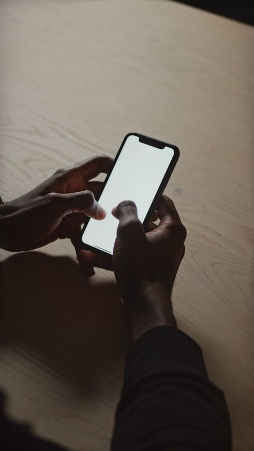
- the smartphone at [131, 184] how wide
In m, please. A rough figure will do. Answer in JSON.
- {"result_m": 0.06}
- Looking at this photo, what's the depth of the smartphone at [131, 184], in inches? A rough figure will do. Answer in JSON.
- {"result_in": 29}
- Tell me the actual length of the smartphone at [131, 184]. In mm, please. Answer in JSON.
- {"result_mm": 147}
